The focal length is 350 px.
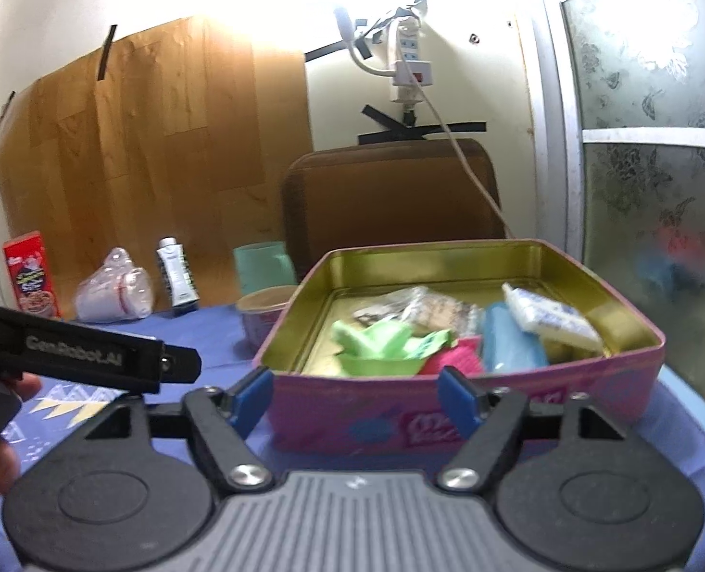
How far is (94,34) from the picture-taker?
451 millimetres

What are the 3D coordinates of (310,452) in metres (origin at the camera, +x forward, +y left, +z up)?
(0.235, 0.030, -0.119)

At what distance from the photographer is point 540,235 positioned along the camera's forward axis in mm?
637

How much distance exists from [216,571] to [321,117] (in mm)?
617

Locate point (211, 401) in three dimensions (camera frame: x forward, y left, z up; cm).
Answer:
(8.5, 3.7, -3.0)

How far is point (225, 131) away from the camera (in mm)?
551

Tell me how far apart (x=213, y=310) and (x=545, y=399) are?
0.504 meters

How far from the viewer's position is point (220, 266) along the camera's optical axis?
0.625 meters

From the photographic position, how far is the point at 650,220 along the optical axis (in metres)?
0.383

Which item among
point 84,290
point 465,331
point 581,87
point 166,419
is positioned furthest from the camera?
point 84,290

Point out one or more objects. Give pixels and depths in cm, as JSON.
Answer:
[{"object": "crumpled lime-green soft cloth", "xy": [388, 345], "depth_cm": 27.3}, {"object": "pale blue pouch", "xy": [509, 345], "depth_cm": 27.5}]

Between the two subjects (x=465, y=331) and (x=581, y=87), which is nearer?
(x=465, y=331)

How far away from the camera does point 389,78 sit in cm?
54.0

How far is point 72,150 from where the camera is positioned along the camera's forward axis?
522mm

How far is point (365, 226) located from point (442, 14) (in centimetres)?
43.6

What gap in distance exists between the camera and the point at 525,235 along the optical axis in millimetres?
646

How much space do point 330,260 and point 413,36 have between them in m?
0.399

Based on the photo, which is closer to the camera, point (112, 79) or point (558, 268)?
point (558, 268)
